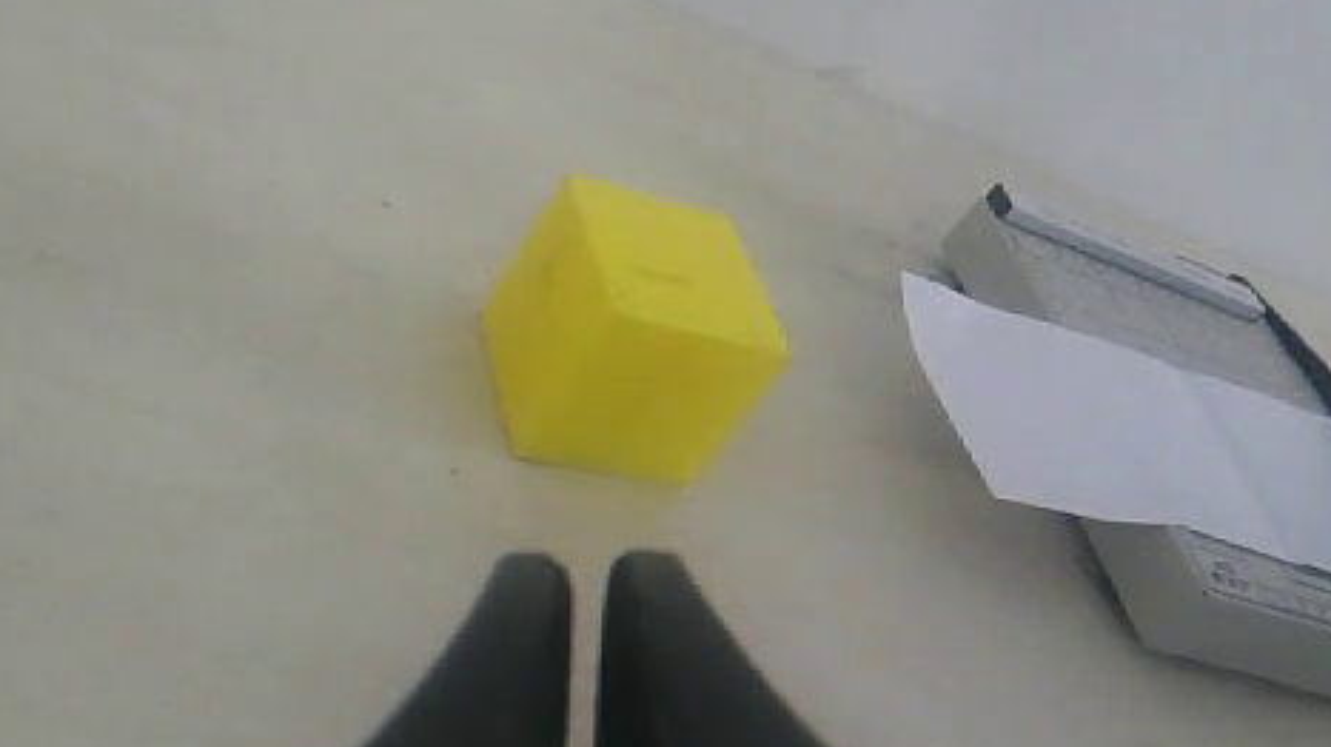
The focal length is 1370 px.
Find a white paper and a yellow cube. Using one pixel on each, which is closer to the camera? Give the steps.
White paper: at (1167, 440), depth ≈ 53.2 cm
Yellow cube: at (631, 329), depth ≈ 36.5 cm
Depths: 36.5 < 53.2
Closer to the camera: yellow cube
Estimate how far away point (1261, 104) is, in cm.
77.1
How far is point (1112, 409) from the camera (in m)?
0.528
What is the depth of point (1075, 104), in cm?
76.5
